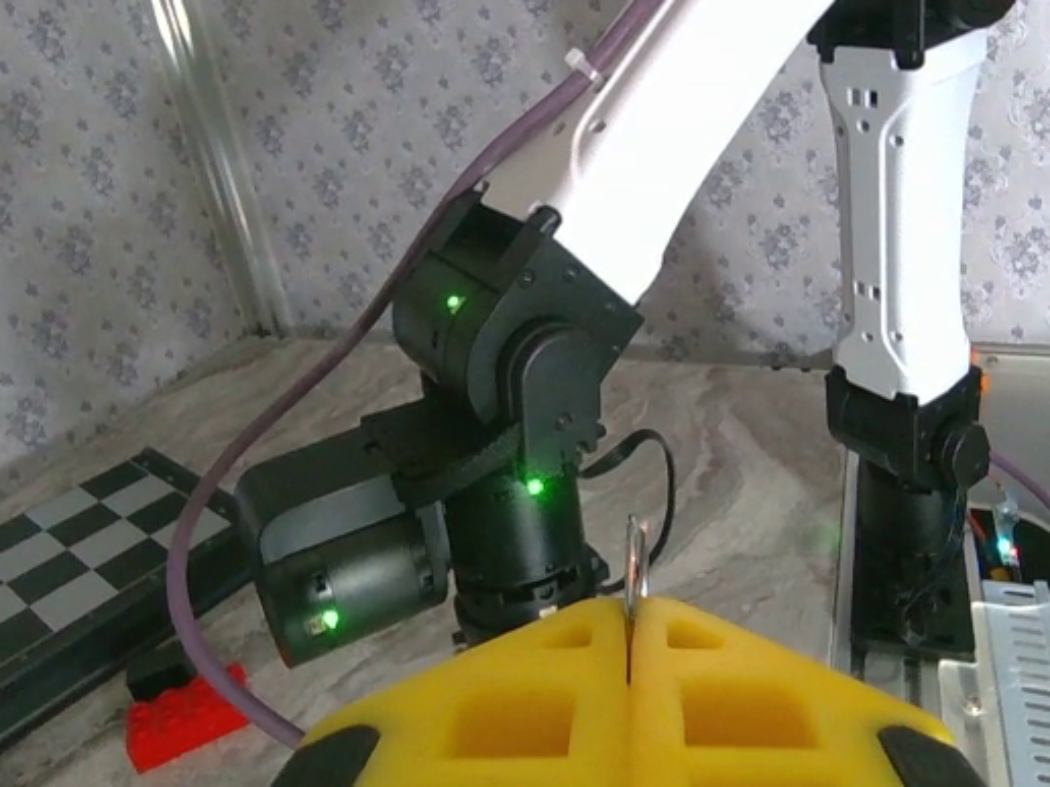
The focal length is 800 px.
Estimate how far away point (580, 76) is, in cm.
29.8
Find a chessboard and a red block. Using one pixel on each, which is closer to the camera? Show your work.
Chessboard: pixel (60, 590), depth ≈ 51.9 cm
Red block: pixel (190, 716), depth ≈ 44.9 cm
Compare the depths: 44.9 < 51.9
Closer to the camera: red block
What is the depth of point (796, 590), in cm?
52.1
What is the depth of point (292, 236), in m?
0.980
